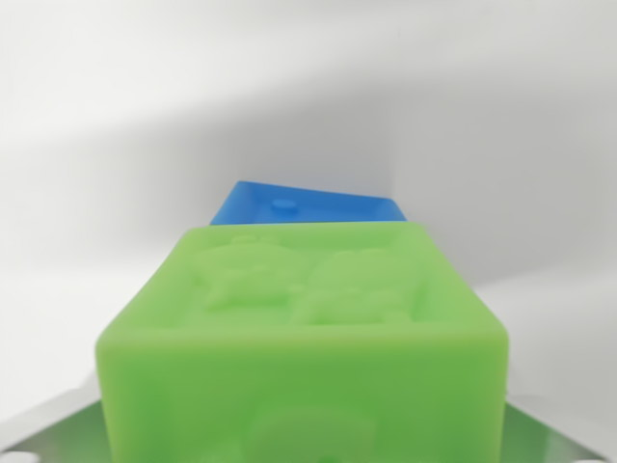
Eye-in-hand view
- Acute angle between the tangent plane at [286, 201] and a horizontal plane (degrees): 85°
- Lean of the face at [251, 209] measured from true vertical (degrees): 1°
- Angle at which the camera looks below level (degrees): 73°
